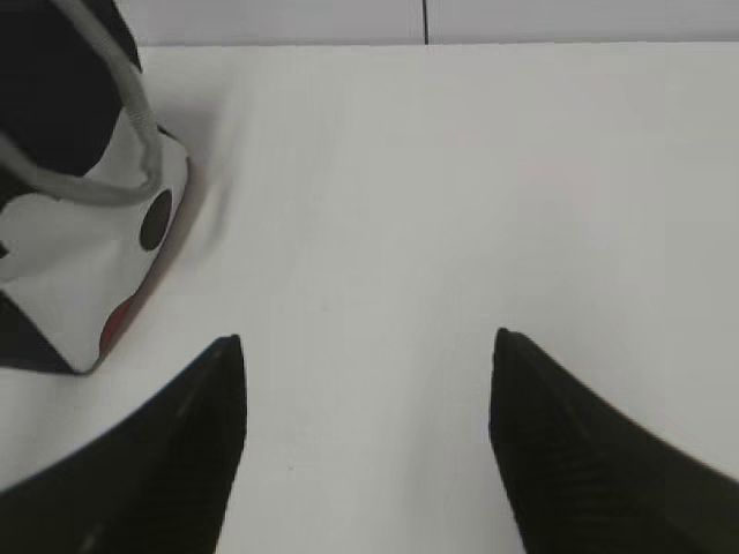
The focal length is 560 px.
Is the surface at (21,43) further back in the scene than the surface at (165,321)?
nope
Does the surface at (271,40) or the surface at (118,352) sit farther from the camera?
surface at (271,40)
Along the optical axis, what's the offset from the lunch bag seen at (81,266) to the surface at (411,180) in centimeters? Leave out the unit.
10.6
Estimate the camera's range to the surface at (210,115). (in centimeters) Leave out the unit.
56.6
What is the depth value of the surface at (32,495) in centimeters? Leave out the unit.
6.6
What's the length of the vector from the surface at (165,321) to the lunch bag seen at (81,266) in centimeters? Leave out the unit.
7.5
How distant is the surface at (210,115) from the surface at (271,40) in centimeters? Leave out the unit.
13.3
